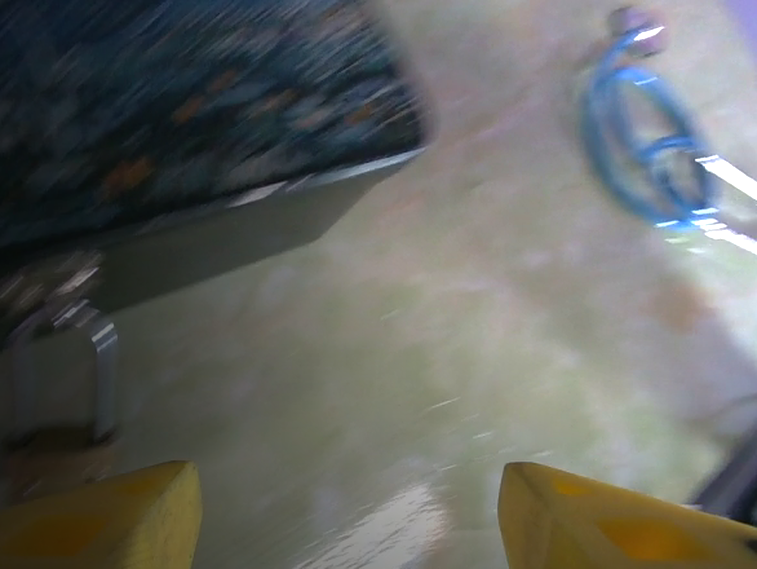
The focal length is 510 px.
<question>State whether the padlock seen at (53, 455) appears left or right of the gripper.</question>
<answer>Left.</answer>
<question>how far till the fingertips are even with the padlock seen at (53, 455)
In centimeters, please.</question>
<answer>4 cm.</answer>
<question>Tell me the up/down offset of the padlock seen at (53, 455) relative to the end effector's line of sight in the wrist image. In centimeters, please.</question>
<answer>4 cm down.</answer>
